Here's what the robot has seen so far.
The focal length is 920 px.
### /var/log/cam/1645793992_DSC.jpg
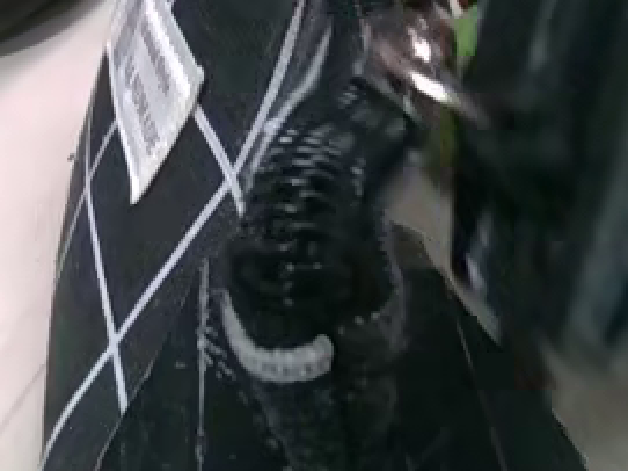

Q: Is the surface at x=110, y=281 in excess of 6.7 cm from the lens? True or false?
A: true
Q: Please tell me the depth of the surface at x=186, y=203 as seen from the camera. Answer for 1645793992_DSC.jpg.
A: 12.0 cm
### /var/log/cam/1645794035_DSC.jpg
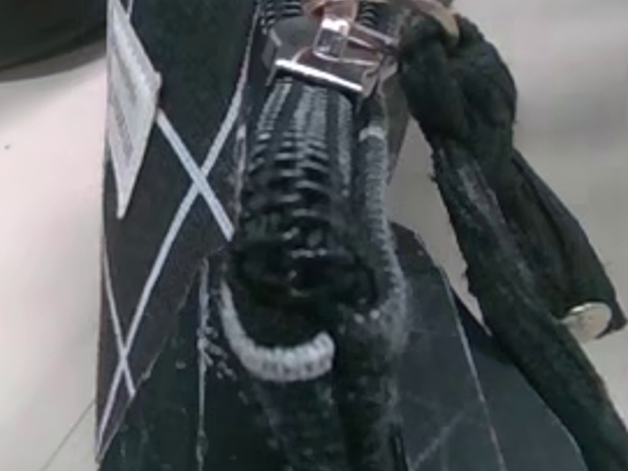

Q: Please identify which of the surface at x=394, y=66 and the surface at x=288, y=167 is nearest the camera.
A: the surface at x=288, y=167
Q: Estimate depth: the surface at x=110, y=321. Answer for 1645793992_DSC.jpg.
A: 13.5 cm
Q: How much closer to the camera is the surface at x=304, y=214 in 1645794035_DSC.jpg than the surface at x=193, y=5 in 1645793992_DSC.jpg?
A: 6.6 cm
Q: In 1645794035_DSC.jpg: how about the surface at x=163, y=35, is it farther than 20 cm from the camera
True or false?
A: false
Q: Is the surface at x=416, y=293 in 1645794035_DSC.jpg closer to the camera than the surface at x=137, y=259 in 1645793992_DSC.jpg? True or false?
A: true
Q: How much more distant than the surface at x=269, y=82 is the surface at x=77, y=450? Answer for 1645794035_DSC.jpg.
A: 12.8 cm
